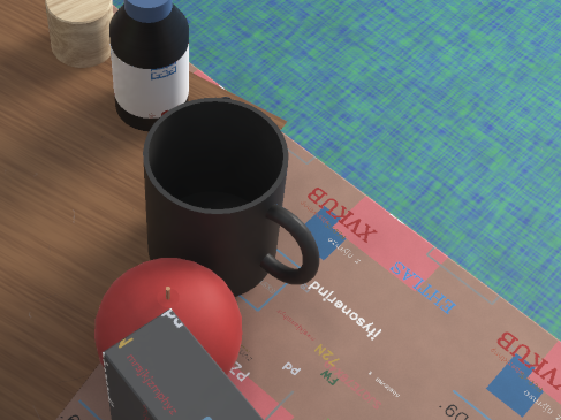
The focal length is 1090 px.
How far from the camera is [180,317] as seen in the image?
0.589 metres

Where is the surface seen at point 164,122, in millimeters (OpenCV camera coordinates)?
(-68, -51, 636)

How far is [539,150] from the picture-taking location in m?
1.773

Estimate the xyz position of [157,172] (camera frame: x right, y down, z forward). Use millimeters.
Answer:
(-75, -23, 664)

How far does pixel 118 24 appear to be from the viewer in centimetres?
69.0

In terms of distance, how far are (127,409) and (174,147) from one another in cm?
21.6

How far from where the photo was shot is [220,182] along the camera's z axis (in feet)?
2.342

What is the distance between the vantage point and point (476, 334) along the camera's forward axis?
0.682 m

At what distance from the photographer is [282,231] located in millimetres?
714

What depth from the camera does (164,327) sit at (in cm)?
48.3

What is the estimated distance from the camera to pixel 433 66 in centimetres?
185.9

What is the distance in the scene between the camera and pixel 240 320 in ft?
2.036

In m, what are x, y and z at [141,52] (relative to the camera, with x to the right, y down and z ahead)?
(-0.088, -0.100, 0.687)
